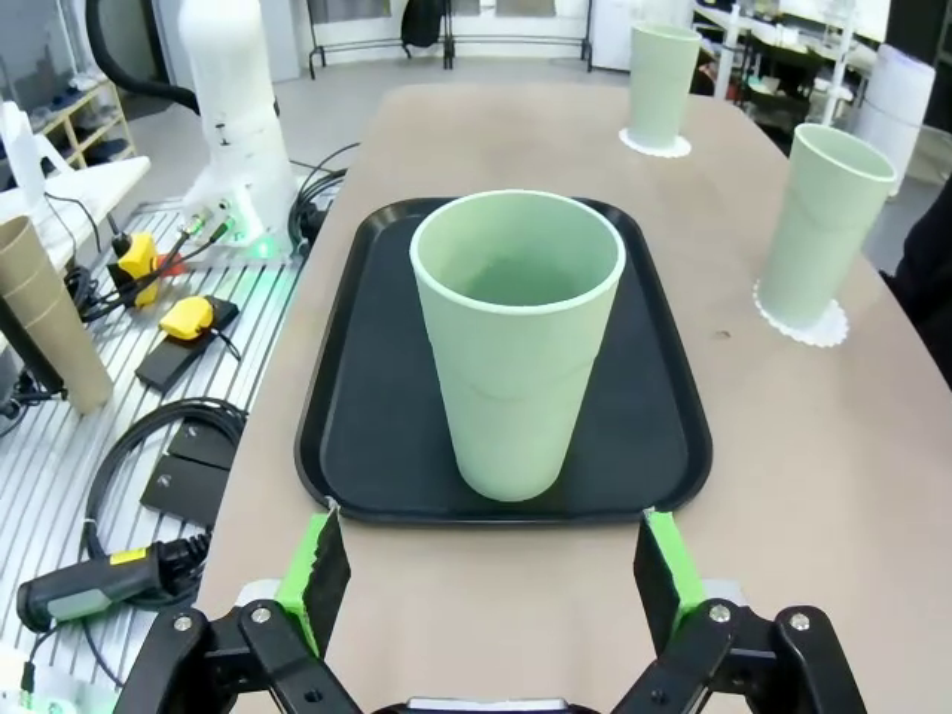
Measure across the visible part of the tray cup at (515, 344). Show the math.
Physical span ≈ 7.3 cm
Opposite edges: (425, 318), (590, 366)
Apparent span = sqrt((590 - 425)^2 + (366 - 318)^2) = 172 px
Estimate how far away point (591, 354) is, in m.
0.228
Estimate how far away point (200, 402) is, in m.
0.533
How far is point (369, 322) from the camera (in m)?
0.421
